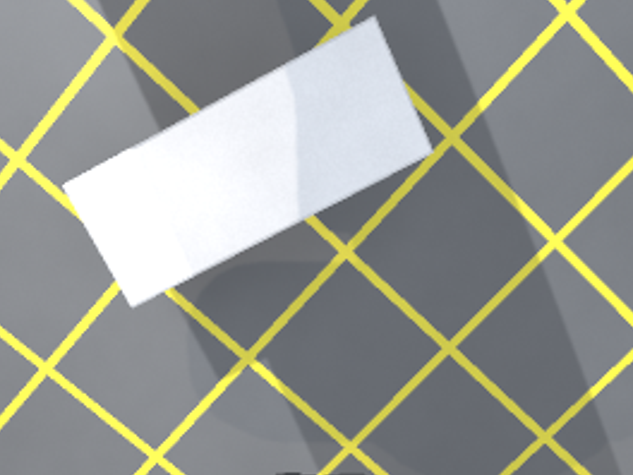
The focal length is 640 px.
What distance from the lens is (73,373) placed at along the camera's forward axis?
21.5 centimetres

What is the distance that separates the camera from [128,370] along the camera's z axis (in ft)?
0.710

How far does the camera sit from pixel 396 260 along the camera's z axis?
22.1 cm

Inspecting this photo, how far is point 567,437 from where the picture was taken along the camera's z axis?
231 mm

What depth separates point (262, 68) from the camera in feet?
0.699
